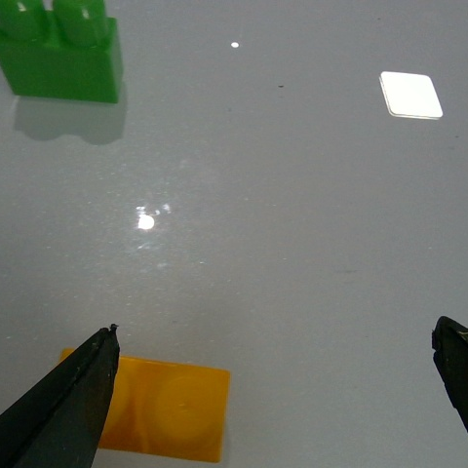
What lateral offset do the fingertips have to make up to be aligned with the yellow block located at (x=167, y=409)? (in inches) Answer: Left 1.1 inches.
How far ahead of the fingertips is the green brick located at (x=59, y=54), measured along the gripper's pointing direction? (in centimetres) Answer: 15.6 centimetres.
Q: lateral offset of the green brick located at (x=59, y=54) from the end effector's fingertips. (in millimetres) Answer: Left 101 millimetres.
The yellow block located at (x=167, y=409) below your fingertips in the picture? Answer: Yes.
